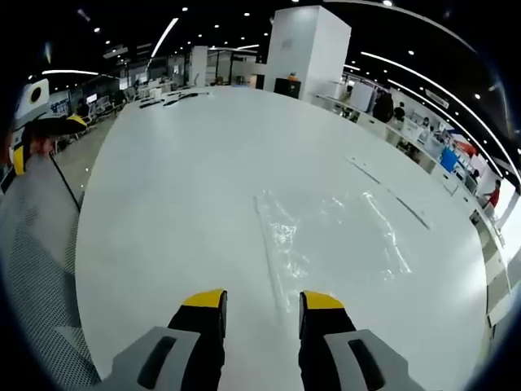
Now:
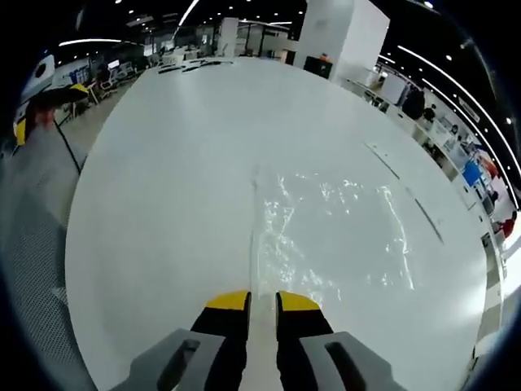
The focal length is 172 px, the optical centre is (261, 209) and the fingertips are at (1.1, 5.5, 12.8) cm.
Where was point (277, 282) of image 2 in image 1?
[297, 291]
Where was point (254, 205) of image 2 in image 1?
[260, 229]
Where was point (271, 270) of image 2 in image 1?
[289, 282]
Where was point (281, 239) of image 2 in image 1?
[291, 254]
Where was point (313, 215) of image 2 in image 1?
[313, 229]
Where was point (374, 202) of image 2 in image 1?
[361, 208]
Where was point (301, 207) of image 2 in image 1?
[302, 223]
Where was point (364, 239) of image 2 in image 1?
[359, 242]
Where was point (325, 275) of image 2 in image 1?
[334, 279]
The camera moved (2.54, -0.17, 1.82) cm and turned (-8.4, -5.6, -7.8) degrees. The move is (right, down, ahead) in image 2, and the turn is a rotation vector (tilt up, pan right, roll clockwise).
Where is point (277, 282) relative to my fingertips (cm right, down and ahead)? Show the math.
In image 1: (297, 291)
Lens distortion: small
Corrected for the turn = (297, 291) rotated by (8.4, 5.6, 7.8) degrees = (303, 268)
Parallax in x = 303 - 277 = 26 px
Pixels from centre = 303 - 261 = 42 px
Depth = (focal length · move right - pixels from centre · move ahead) / parallax = (172 · 2.54 - 42 · 1.82) / 26 = (436.88 - 76.44) / 26 = 360.44 / 26 = 13.9 cm
Right of the camera ≈ 1.4 cm
Down from the camera ≈ 6.2 cm
From the fingertips = (right, down, depth) - fingertips = (1.4, 6.2, 13.9) - (1.1, 5.5, 12.8) = (0.3, 0.7, 1.1) cm
Would closing now pinch that exact spot? maybe
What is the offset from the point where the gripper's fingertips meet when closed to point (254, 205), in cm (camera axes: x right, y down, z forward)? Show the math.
In image 1: (260, 229)
Lens distortion: small
Corrected for the turn = (260, 229) rotated by (8.4, 5.6, 7.8) degrees = (276, 205)
Parallax in x = 276 - 254 = 22 px
Pixels from centre = 276 - 261 = 15 px
Depth = (focal length · move right - pixels from centre · move ahead) / parallax = (172 · 2.54 - 15 · 1.82) / 22 = (436.88 - 27.3) / 22 = 409.58 / 22 = 18.6 cm
Right of the camera = (x - centre x) · depth / focal length = (254 - 261) · 18.6 / 172 = -0.8 cm
Down from the camera = (y - centre y) · depth / focal length = (205 - 209) · 18.6 / 172 = -0.4 cm
From the fingertips = (right, down, depth) - fingertips = (-0.8, -0.4, 18.6) - (1.1, 5.5, 12.8) = (-1.9, -5.9, 5.8) cm
Would closing now pinch that exact spot? no
